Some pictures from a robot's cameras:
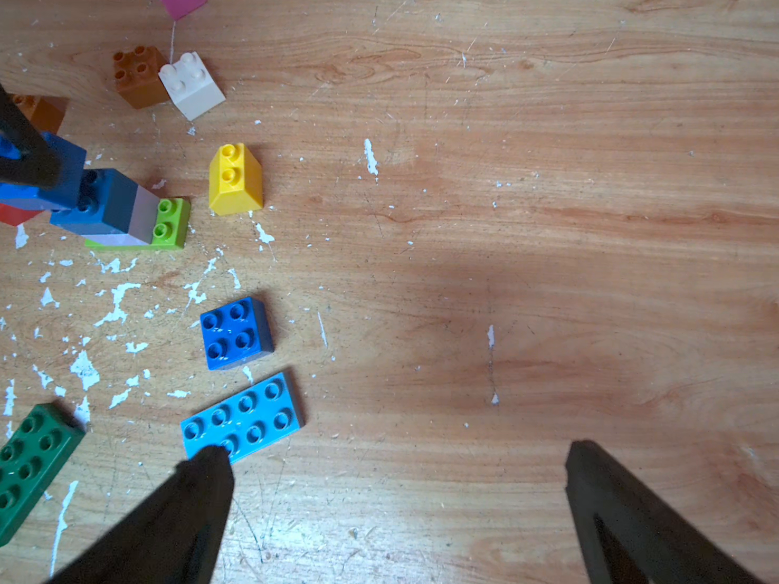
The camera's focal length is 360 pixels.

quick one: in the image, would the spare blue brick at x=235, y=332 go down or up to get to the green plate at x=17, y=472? down
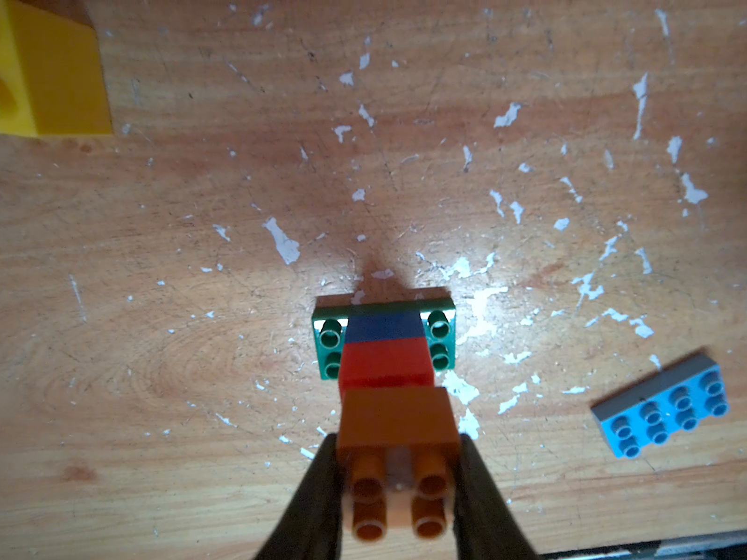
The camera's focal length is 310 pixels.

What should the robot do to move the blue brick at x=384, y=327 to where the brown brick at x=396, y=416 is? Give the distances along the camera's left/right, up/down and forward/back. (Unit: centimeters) 0.4 to the right, 1.5 down, 4.4 back
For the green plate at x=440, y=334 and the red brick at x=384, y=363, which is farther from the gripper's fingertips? green plate
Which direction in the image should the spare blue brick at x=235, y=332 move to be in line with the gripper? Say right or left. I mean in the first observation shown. right
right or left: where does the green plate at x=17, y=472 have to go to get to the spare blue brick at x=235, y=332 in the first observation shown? right
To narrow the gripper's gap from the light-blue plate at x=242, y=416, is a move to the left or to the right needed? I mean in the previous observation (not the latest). left
